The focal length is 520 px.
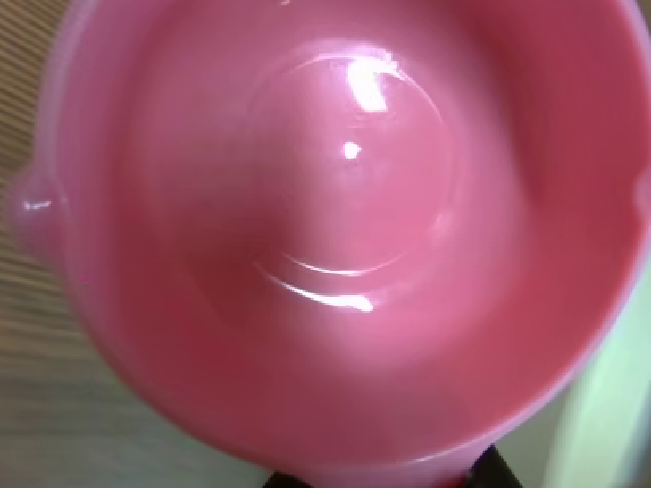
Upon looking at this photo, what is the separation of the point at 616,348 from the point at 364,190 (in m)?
0.265

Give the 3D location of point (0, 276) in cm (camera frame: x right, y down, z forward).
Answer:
(-8.2, 0.9, 14.3)

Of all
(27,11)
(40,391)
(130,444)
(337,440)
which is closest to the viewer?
(337,440)

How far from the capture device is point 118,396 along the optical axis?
0.173 m

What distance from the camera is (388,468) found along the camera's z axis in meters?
0.068

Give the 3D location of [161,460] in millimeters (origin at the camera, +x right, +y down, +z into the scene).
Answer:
(-57, 76, 189)

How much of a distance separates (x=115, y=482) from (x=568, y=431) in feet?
0.764

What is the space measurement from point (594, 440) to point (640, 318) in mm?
77

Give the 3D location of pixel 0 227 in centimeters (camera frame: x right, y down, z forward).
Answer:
(-8.0, -0.4, 14.0)

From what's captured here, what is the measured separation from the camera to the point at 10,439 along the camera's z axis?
0.154 meters

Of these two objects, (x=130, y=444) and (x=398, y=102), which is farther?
(x=130, y=444)

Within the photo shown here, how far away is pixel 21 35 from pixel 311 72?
0.084m

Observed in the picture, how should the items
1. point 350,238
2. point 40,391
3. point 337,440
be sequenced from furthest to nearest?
point 40,391
point 350,238
point 337,440

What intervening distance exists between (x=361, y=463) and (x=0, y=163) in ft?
0.387

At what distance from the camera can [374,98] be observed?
9.0cm

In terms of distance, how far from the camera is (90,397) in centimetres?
16.6

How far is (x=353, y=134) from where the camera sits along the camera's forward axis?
0.091m

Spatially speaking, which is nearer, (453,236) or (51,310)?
(453,236)

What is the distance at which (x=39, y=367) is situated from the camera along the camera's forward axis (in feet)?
0.506

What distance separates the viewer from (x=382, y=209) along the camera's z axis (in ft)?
0.305

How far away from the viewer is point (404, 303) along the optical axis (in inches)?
3.62

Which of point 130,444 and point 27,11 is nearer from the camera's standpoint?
point 27,11
